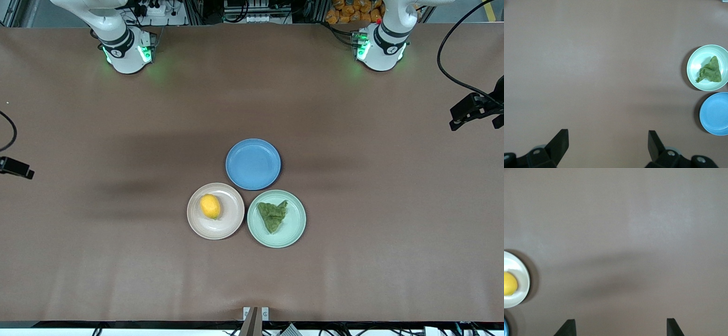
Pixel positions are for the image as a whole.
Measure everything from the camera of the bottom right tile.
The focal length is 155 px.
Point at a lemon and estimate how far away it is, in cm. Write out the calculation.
Location: (509, 283)
Edges: (510, 273), (510, 295)
Size in pixels = 295 - 273 = 22 px
True size ≈ 7.2 cm
Distance from the camera = focal length · true size / size in pixels = 155 · 7.2 / 22 = 50.7 cm
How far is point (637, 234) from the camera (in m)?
0.48
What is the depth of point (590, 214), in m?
0.48
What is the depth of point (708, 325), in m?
0.52
